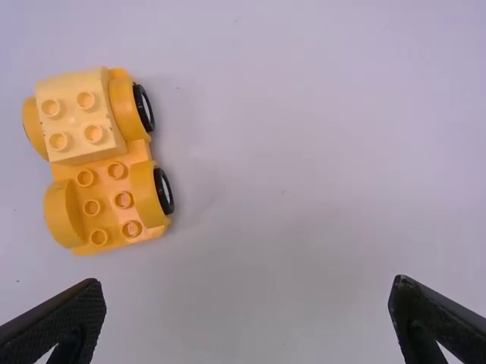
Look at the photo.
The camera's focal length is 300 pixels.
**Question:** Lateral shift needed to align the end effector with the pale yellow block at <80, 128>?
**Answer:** 7.8 cm to the left

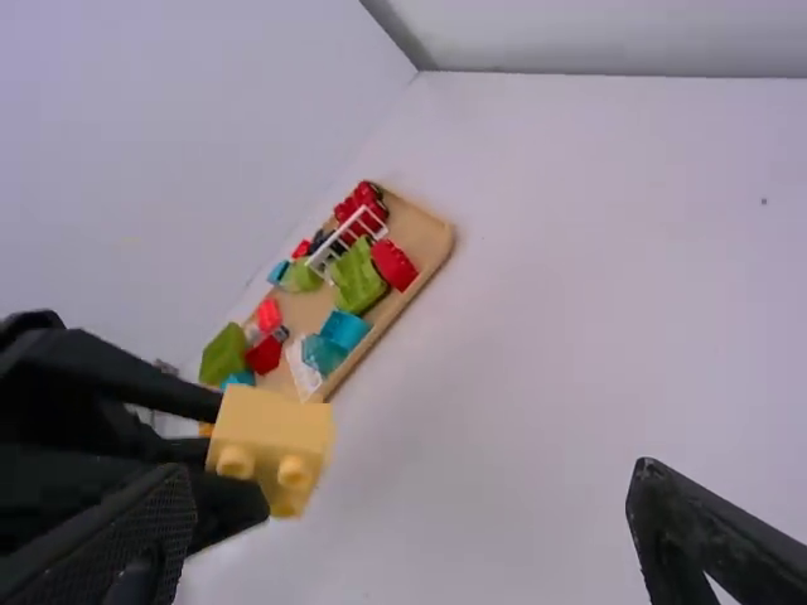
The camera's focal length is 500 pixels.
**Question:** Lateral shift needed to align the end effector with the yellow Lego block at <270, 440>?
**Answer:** 3.7 cm to the left

